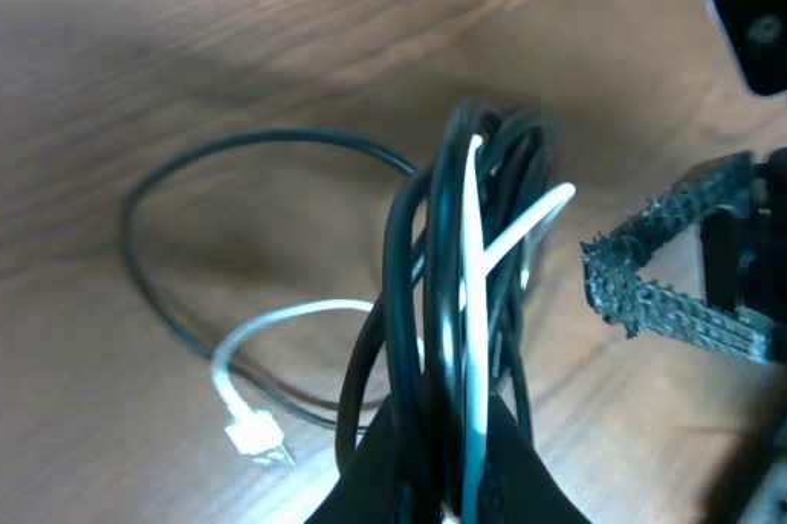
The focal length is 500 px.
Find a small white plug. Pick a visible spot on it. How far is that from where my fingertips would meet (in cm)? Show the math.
Where the fingertips would meet: pixel (442, 425), depth ≈ 9.5 cm
Small white plug: pixel (254, 433), depth ≈ 26.9 cm
Forward = object depth − fingertip depth = 26.9 − 9.5 = 17.4 cm
Right of the fingertips ≈ -10.4 cm
Down from the fingertips ≈ 6.6 cm
Distance = √(forward² + right² + down²) = √(17.4² + (-10.4)² + 6.6²) = 21.3 cm
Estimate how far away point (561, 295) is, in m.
0.35
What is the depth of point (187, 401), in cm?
26.2
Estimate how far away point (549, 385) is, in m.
0.33
